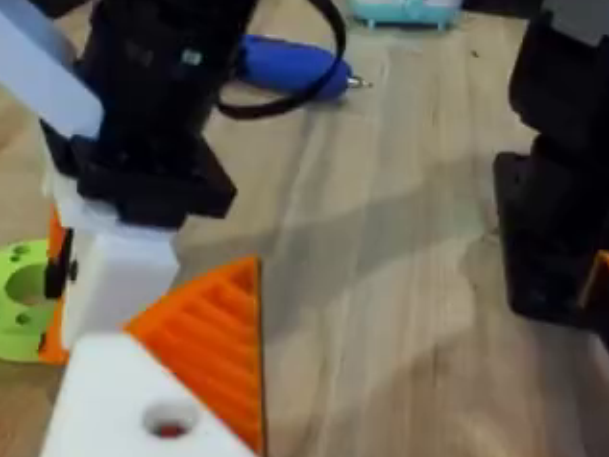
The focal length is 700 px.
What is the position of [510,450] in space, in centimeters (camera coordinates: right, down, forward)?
(10.2, 11.1, 35.2)

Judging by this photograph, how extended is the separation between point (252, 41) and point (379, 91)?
0.436 ft

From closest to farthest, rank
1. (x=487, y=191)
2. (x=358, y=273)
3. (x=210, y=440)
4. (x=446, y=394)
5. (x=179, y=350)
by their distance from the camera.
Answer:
(x=210, y=440)
(x=179, y=350)
(x=446, y=394)
(x=358, y=273)
(x=487, y=191)

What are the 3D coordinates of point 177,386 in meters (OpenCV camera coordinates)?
(-0.025, 0.032, 0.137)

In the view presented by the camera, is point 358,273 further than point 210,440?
Yes

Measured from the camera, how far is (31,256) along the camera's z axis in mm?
398

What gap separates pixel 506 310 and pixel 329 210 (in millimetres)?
142

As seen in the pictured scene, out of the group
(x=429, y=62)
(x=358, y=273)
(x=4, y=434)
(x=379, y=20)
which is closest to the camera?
(x=4, y=434)

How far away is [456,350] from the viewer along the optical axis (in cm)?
40.6

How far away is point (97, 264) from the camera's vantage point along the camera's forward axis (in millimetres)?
276

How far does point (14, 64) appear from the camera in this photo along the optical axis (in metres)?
0.231

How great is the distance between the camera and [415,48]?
79.4 cm

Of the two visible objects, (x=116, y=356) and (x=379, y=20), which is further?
(x=379, y=20)

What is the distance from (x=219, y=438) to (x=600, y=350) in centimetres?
35.2

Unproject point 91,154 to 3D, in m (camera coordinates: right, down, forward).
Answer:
(-0.078, -0.027, 0.252)

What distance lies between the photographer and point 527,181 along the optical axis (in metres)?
0.487

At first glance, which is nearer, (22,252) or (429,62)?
(22,252)

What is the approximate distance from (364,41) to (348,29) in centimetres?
3.9

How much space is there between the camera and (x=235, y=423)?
137 mm

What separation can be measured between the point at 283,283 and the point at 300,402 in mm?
95

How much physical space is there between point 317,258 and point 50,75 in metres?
0.252

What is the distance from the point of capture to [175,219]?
277 mm

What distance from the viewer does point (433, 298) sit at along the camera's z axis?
44.1cm
